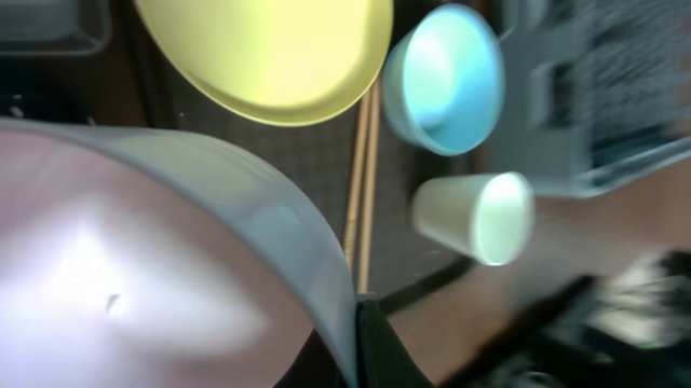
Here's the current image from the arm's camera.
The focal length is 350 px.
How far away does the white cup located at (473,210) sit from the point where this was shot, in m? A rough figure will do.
Estimated at 0.27 metres.

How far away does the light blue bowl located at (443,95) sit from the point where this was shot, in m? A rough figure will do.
Estimated at 0.34 metres.

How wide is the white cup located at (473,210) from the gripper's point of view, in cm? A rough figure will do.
Approximately 7 centimetres.

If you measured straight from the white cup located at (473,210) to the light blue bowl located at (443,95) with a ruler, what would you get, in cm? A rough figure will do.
~13 centimetres

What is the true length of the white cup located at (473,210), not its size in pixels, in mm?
Looks like 104 millimetres.

